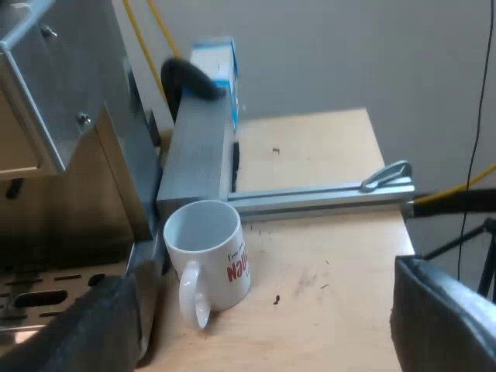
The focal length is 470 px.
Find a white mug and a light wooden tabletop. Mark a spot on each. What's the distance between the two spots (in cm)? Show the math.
White mug: pixel (208, 252), depth ~ 46.0 cm
Light wooden tabletop: pixel (325, 263), depth ~ 55.5 cm
Gap across the image ~ 13.1 cm
Depth gap = 55.5 - 46.0 = 9.5 cm
Distance = sqrt(gap across the image**2 + depth gap**2) = sqrt(13.1**2 + 9.5**2) = 16.2 cm
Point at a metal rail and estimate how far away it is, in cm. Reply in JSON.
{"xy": [325, 198], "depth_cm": 60.3}
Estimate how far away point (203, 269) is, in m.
0.470
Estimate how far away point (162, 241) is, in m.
0.554
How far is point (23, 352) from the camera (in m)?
0.074
